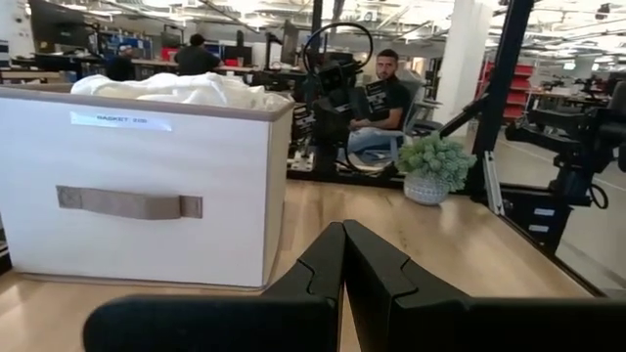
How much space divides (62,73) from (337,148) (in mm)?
4386

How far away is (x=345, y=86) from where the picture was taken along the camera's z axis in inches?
23.18

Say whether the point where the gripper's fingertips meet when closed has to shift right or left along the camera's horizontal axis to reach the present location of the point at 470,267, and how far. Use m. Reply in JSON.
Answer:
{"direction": "right", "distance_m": 0.222}

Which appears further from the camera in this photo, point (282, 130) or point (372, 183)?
point (372, 183)

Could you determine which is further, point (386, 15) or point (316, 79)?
point (386, 15)

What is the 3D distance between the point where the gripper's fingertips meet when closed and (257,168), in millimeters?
212

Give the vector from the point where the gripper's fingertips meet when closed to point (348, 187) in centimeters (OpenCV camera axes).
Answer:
(7.0, 0.0, 65.5)

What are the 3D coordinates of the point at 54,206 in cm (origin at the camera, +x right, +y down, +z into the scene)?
(-27.4, 2.9, 32.9)

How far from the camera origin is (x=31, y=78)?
3.281m

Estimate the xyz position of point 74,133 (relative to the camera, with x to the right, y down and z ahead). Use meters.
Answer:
(-0.231, -0.044, 0.301)

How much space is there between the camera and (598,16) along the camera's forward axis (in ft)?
12.398

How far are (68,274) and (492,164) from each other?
0.816 m

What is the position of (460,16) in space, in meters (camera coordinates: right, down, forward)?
(1.577, -1.778, 3.417)

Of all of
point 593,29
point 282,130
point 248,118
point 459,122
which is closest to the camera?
point 248,118

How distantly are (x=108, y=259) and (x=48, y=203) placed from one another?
0.273 ft

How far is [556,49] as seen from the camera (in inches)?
154.43

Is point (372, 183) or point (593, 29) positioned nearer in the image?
point (372, 183)

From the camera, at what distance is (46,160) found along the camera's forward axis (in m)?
0.311

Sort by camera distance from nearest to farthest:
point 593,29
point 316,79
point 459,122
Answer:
point 316,79 → point 459,122 → point 593,29

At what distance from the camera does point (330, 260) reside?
73 millimetres

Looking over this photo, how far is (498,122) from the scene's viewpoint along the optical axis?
724 mm

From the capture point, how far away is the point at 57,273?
0.361 meters

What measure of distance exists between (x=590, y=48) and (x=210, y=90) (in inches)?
202.07

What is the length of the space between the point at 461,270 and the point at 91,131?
489 mm

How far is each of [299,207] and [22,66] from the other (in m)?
4.465

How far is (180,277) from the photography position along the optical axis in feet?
1.179

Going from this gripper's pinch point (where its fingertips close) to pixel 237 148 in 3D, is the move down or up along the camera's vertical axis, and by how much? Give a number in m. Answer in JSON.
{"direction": "up", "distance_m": 0.049}
